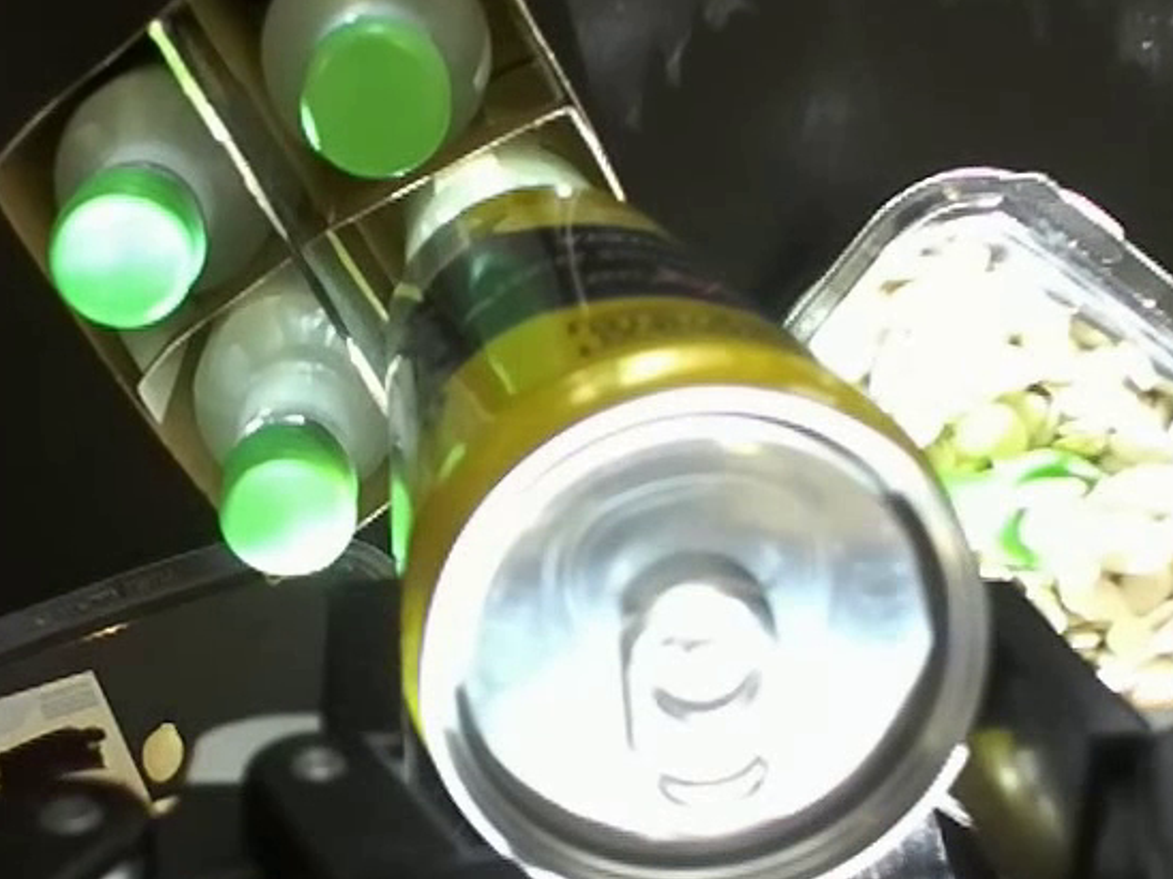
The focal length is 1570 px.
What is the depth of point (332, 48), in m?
0.264
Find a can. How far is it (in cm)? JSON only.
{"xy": [692, 597], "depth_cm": 14.8}
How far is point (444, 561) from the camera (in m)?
0.151
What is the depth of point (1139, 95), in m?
0.429
